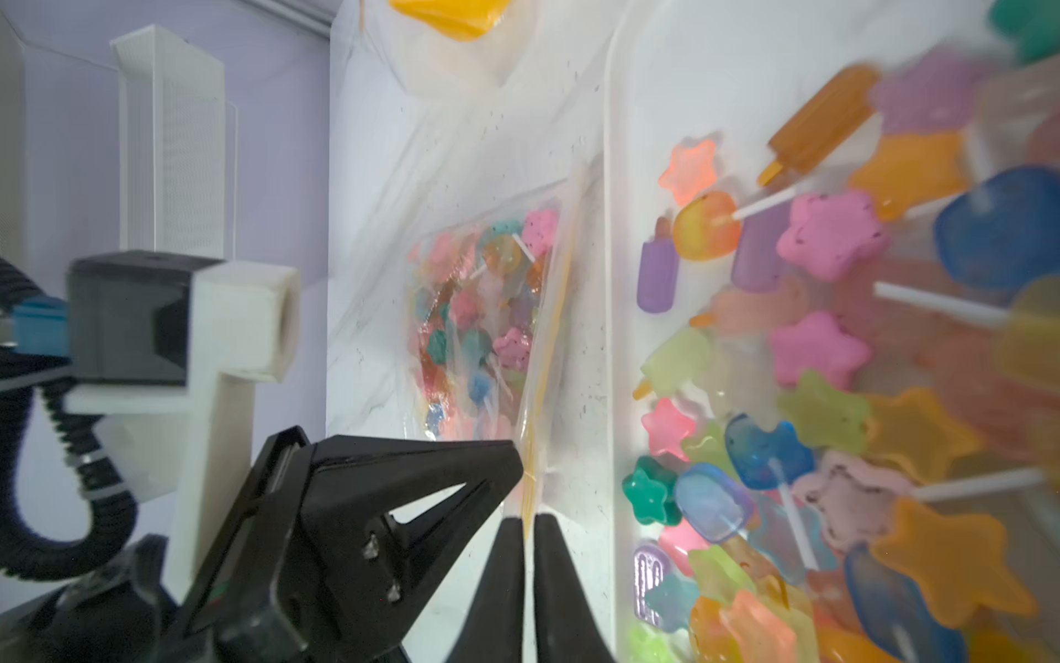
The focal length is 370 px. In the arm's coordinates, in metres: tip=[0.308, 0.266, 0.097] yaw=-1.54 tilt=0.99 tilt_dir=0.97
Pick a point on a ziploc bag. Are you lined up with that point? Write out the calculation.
Ziploc bag: at (491, 268)
Where the gripper would land if lowered straight down: (663, 479)
Gap right in the image ≈ -0.117 m
Gap up in the image ≈ 0.090 m
Image right, in the arm's axes = (cos(yaw), sin(yaw)) = (cos(-1.54), sin(-1.54)) = (0.031, -1.000)
Image up, in the arm's axes = (-sin(yaw), cos(yaw)) = (1.000, 0.031)
Move = gap right · image right + gap up · image up = -0.117 · (0.031, -1.000) + 0.090 · (1.000, 0.031) = (0.086, 0.120) m
Goal = tip + move = (0.308, 0.266) + (0.086, 0.120) = (0.394, 0.386) m
Distance to move = √(0.086² + 0.120²) = 0.148 m
Lined up (within 0.02 m)? 0.148 ≥ 0.02, so no
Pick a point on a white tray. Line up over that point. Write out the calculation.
White tray: at (715, 70)
Where the gripper would land if lowered straight down: (663, 479)
Gap right in the image ≈ 0.018 m
Gap up in the image ≈ 0.139 m
Image right, in the arm's axes = (cos(yaw), sin(yaw)) = (cos(-1.54), sin(-1.54)) = (0.031, -1.000)
Image up, in the arm's axes = (-sin(yaw), cos(yaw)) = (1.000, 0.031)
Move = gap right · image right + gap up · image up = 0.018 · (0.031, -1.000) + 0.139 · (1.000, 0.031) = (0.140, -0.014) m
Goal = tip + move = (0.308, 0.266) + (0.140, -0.014) = (0.448, 0.252) m
Distance to move = √(0.140² + (-0.014)²) = 0.141 m
Lined up to begin with (within 0.02 m)? 0.141 ≥ 0.02, so no
